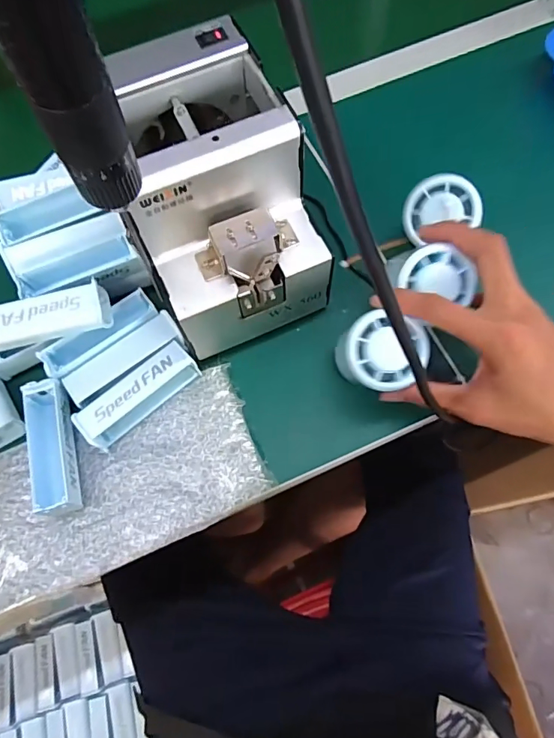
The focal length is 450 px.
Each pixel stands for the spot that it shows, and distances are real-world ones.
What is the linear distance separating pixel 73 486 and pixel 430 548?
1.323 ft

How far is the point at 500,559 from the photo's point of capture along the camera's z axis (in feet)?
3.078

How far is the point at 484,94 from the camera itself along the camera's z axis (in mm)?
500

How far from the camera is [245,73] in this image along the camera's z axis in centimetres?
33.4

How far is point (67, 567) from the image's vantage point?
328mm

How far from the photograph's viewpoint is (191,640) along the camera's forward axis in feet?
1.644

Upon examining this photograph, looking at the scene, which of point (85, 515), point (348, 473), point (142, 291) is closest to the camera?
point (85, 515)

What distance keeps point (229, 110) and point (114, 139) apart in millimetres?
177

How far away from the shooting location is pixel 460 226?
1.022 ft

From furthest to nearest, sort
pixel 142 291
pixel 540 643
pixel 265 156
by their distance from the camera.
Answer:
1. pixel 540 643
2. pixel 142 291
3. pixel 265 156

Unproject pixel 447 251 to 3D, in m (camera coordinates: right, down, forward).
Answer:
(0.120, -0.083, 0.323)

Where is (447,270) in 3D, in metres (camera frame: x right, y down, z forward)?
(0.121, -0.070, 0.324)

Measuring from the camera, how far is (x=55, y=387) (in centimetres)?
36.0

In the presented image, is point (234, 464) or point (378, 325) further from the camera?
point (234, 464)

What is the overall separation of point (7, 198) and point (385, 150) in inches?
16.37

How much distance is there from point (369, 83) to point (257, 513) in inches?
25.75

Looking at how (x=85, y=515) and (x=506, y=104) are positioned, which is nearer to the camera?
(x=85, y=515)

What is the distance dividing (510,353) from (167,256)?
24.3 centimetres

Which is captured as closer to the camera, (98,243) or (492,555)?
(98,243)

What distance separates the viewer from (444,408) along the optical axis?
0.314m

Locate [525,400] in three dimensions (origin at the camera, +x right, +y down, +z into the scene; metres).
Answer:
(0.160, 0.021, 0.291)

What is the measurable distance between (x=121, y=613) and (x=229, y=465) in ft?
1.117

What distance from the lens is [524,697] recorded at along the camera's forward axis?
600mm
